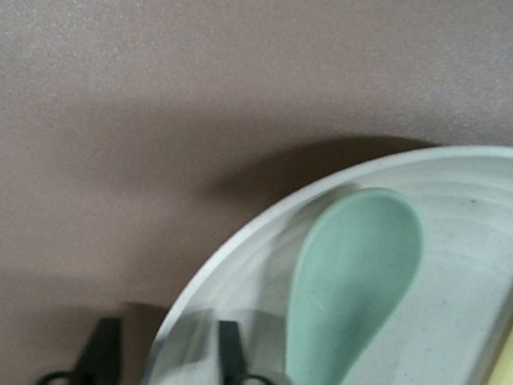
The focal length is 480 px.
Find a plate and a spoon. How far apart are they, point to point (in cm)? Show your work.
Plate: at (465, 256), depth ≈ 16.4 cm
Spoon: at (353, 279), depth ≈ 15.6 cm
Difference across the image ≈ 4.2 cm
Depth difference = 16.4 − 15.6 = 0.8 cm
Distance = √(difference across the image² + depth difference²) = √(4.2² + 0.8²) = 4.3 cm
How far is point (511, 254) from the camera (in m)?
0.164
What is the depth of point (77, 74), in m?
0.151
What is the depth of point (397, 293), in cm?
15.8
